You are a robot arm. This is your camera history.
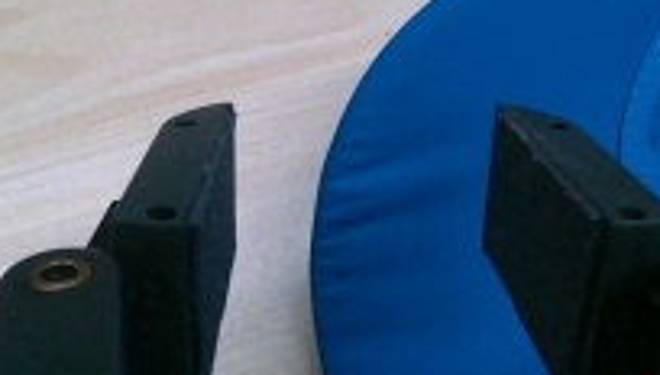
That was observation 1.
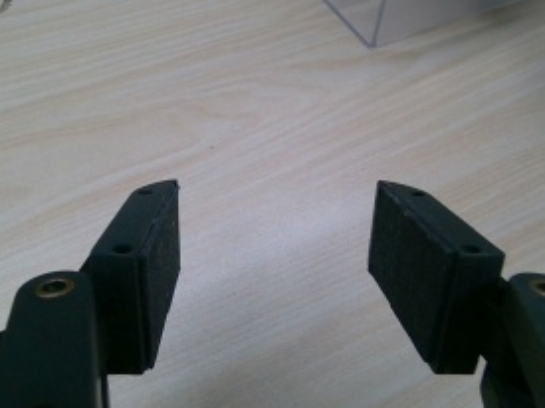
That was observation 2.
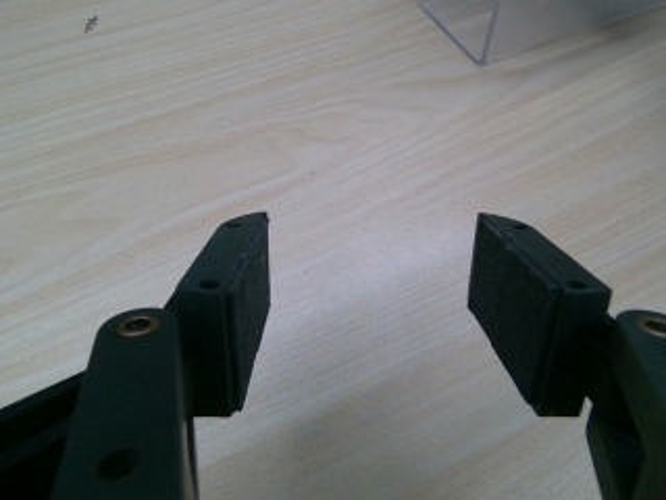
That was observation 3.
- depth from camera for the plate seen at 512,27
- 203 millimeters
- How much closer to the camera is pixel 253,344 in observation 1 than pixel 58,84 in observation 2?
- 69 millimeters
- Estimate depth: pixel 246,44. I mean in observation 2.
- 230 millimeters
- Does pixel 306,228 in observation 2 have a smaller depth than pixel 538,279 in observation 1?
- no
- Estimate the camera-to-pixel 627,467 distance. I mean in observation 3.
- 63 millimeters
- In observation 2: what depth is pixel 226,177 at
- 182 millimeters
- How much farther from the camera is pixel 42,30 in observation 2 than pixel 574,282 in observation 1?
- 150 millimeters
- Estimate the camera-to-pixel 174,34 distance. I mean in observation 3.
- 243 millimeters
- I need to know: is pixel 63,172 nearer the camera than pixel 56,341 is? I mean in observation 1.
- no
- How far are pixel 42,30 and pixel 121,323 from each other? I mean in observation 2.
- 221 millimeters
